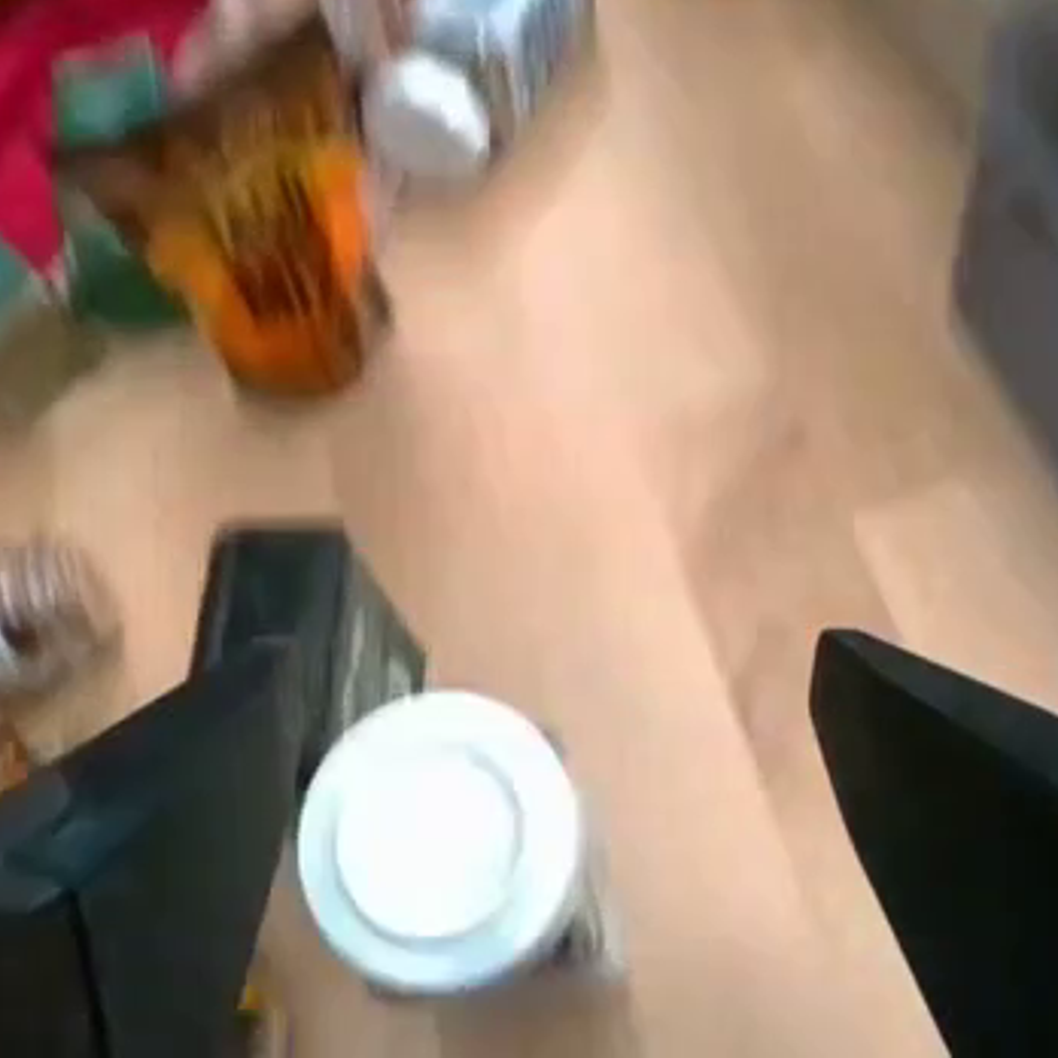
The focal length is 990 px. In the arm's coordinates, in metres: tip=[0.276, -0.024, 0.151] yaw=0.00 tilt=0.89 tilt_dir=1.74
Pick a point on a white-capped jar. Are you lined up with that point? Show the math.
White-capped jar: pixel (427, 825)
Where the gripper would land if it went straight down: (642, 891)
Error right in the picture ≈ -0.027 m
Error up in the picture ≈ -0.005 m (measured in the arm's xy plane; from this camera angle, the point appears above the landing spot)
Picture right, in the arm's axes = (cos(yaw), sin(yaw)) = (cos(0.00), sin(0.00)) = (1.000, 0.000)
Picture up, in the arm's axes = (-sin(yaw), cos(yaw)) = (0.000, 1.000)
Move = error right × picture right + error up × picture up = -0.027 × (1.000, 0.000) + (-0.005) × (0.000, 1.000) = (-0.027, -0.005) m
Goal = tip + move = (0.276, -0.024) + (-0.027, -0.005) = (0.249, -0.029) m
Distance to move = √((-0.027)² + (-0.005)²) = 0.027 m
Lined up (within 0.02 m)? 0.027 ≥ 0.02, so no
